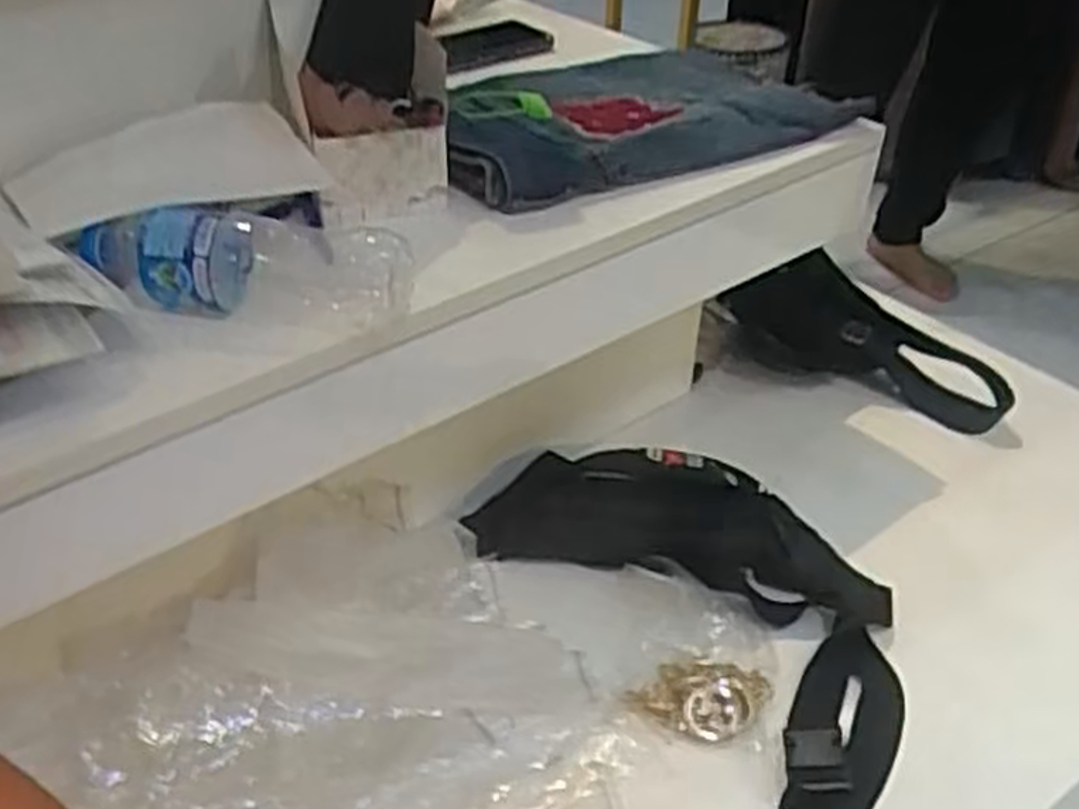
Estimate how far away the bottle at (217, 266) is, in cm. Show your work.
Opposite edges: (64, 247), (411, 279)
True size ≈ 22.5 cm
Size in the image = √((411 - 64)² + (279 - 247)²) = 348 px
Focal length ≈ 1060 px
Depth = focal length · true size / size in the image = 1060 · 22.5 / 348 = 68.5 cm
